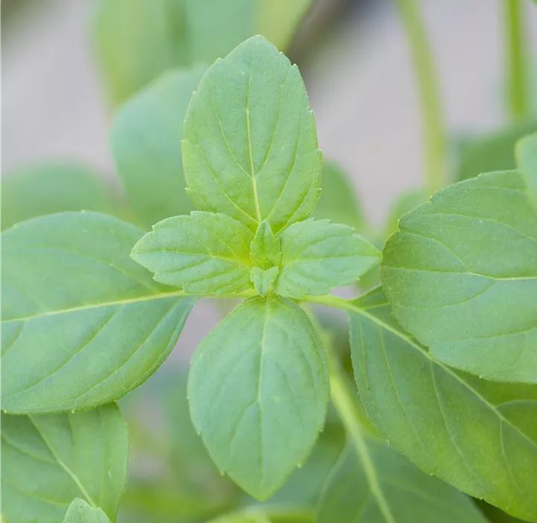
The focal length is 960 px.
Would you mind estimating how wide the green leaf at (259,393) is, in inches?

Approx. 0.7 inches.

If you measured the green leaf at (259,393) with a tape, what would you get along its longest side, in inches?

Approx. 0.9 inches.

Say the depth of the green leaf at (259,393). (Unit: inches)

Approx. 4.5 inches.

